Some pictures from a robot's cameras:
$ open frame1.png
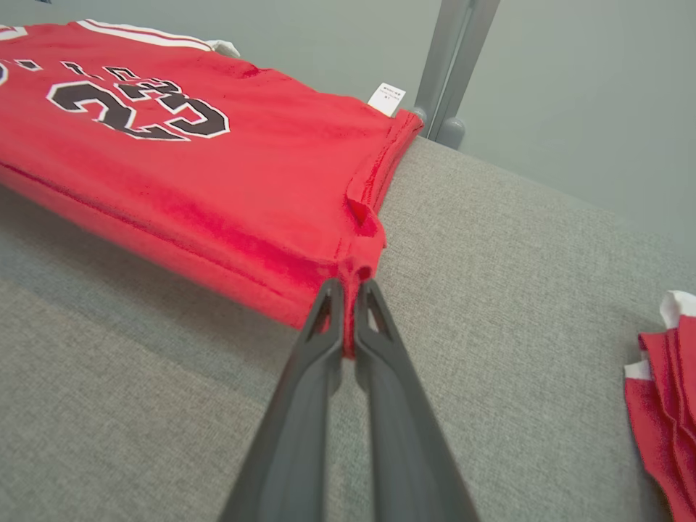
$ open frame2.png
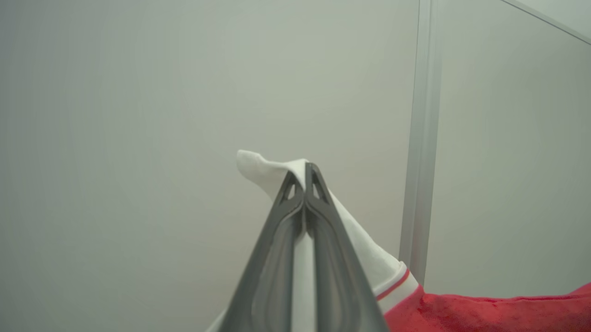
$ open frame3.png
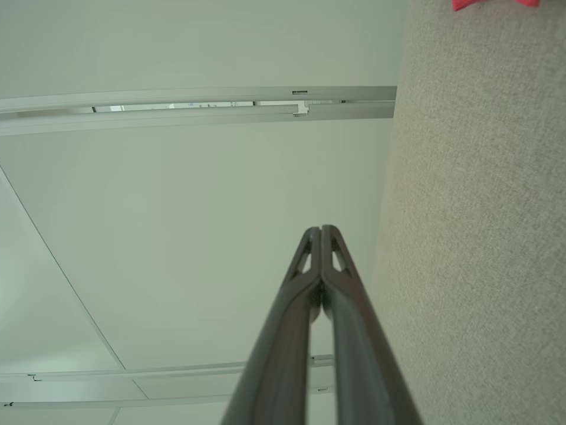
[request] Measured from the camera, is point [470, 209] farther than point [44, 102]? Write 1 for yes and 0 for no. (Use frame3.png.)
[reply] 0
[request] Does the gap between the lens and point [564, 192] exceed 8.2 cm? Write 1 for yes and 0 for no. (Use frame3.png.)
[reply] 1
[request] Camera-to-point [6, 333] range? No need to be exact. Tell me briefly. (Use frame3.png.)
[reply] The depth is 106 cm.
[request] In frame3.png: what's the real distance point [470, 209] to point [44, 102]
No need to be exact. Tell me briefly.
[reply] Around 85 cm.
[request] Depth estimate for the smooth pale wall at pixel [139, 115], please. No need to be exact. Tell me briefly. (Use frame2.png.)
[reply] It's about 31 cm away.
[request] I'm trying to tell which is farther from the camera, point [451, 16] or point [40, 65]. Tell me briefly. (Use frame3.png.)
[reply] Farther: point [40, 65]
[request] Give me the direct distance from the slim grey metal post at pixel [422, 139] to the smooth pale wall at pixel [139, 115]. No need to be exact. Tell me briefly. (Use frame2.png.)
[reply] 48 cm
